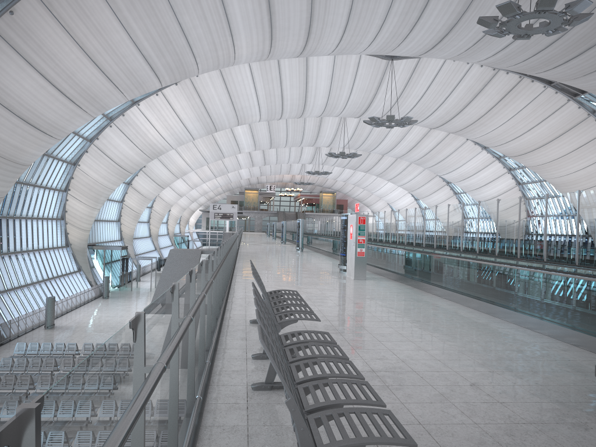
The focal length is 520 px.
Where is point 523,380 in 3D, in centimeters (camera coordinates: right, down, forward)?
(216, 150, 495)

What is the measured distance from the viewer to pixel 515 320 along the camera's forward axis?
315 inches

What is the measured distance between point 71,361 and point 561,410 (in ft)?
66.3

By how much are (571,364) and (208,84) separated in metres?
36.7

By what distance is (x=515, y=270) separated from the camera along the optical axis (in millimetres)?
8233

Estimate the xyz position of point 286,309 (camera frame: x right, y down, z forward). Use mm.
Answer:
(-135, 980, 5855)

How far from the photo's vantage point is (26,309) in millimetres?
31548

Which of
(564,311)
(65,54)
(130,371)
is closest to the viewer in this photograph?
(130,371)

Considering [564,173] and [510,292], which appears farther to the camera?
[564,173]

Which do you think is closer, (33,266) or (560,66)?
(560,66)

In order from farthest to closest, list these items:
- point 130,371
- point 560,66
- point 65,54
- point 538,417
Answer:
point 560,66, point 65,54, point 538,417, point 130,371

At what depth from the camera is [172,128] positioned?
41.9m

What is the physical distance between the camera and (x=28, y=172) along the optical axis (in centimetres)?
3334

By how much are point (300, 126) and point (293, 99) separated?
1674cm

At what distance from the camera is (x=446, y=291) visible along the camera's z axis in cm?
1076

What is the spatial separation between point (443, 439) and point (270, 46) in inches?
1042

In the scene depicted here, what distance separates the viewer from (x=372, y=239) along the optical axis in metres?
23.5

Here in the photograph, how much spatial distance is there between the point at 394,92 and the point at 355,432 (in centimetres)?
4254

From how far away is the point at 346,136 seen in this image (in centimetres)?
6192

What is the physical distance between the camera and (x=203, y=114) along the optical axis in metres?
41.8

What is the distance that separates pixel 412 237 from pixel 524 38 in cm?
969

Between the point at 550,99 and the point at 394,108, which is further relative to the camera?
the point at 394,108

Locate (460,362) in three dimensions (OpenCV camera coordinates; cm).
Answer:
(174, 149, 556)
